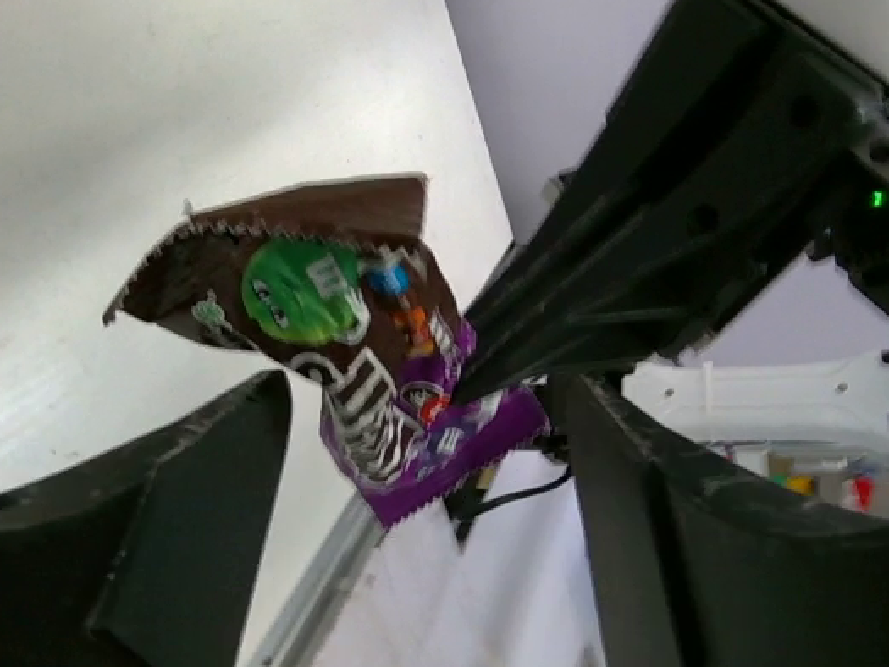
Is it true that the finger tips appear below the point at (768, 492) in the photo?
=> No.
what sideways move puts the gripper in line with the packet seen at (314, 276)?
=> For the packet seen at (314, 276): 0.020 meters left.
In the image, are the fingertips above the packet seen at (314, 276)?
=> No.
